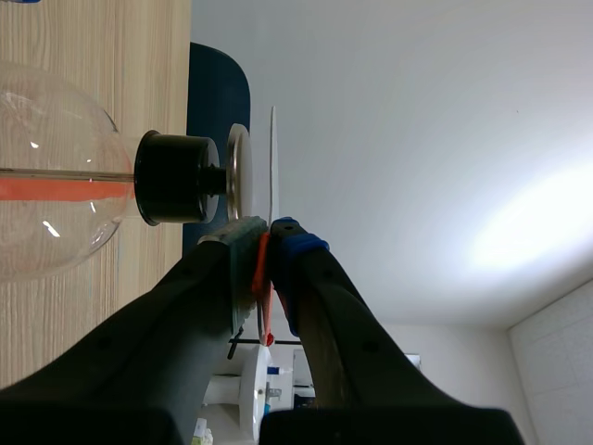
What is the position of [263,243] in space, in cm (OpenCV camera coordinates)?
(-1.3, 0.8, 12.0)

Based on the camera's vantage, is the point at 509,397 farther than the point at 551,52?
Yes

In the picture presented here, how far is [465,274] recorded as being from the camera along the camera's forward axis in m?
1.94

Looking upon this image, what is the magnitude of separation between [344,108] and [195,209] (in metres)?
1.06

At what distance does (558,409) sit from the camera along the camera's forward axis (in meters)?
2.06

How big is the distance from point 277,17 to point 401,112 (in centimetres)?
46.7

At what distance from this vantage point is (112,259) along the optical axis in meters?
0.34

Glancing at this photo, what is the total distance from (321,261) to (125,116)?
331mm

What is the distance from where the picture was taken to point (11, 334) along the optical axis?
0.22 metres

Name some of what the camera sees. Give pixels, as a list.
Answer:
- thin orange-red strip (263, 269)
- grey metal plate (238, 171)

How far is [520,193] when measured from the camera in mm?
1396

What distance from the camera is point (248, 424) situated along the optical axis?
200.7 cm

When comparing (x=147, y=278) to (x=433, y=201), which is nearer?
(x=147, y=278)

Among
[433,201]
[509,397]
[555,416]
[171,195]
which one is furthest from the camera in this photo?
[509,397]

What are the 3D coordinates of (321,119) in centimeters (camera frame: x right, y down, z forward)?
(6.3, -32.3, 115.6)

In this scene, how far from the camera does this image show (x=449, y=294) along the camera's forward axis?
2142 mm

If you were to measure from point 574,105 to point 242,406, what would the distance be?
2.06 metres

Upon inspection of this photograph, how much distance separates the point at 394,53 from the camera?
3.210 ft
